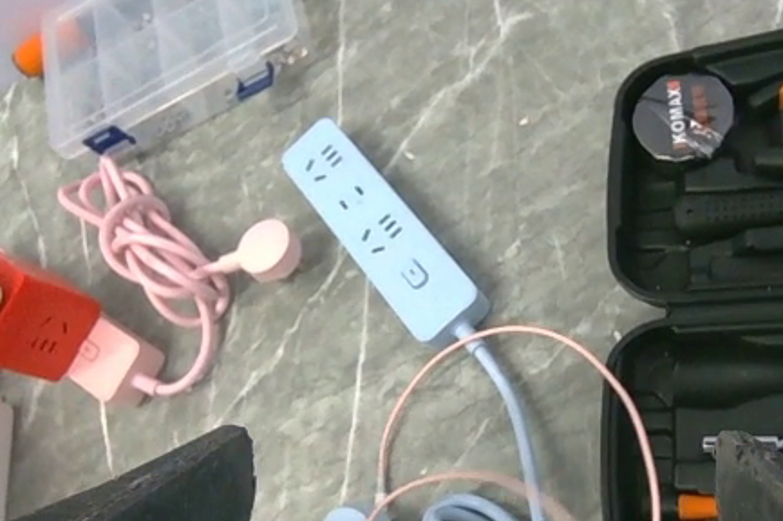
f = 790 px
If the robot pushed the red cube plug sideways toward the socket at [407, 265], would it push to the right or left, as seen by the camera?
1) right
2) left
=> 1) right
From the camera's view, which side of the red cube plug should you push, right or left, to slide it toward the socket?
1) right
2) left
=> 2) left
